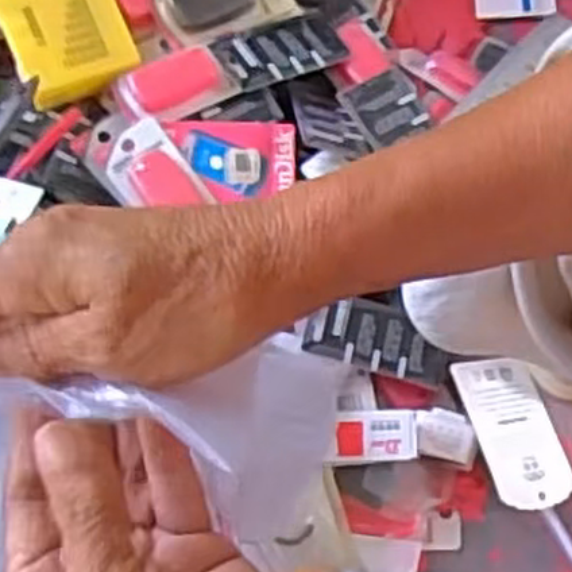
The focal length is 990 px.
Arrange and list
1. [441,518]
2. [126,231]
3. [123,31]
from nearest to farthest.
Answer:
[126,231] → [441,518] → [123,31]

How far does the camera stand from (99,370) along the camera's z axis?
294 millimetres

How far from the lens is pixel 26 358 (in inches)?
12.09

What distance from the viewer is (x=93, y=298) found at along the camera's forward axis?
0.957 feet

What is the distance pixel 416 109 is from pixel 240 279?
0.56m

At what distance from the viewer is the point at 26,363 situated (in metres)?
0.31

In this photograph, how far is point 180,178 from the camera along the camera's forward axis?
2.553ft

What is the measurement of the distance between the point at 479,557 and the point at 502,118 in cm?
50.7

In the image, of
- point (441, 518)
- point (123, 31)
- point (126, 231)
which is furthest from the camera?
point (123, 31)

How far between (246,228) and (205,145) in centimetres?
51.0

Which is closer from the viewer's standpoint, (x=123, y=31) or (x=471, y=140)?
(x=471, y=140)

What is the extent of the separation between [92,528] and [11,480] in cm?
4.8

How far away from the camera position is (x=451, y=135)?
12.09 inches

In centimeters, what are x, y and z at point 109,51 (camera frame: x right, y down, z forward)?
(-13.5, -18.0, 82.0)

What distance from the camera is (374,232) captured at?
300mm

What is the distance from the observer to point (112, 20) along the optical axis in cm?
83.0

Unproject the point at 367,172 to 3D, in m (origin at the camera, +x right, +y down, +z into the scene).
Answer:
(0.025, -0.034, 0.305)

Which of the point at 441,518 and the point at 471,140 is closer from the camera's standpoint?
the point at 471,140

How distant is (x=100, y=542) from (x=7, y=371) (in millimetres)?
66

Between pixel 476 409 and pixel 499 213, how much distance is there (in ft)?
1.53

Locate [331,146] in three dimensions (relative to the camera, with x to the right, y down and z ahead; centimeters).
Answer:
(3.6, -10.7, 79.0)

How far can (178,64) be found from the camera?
821 mm
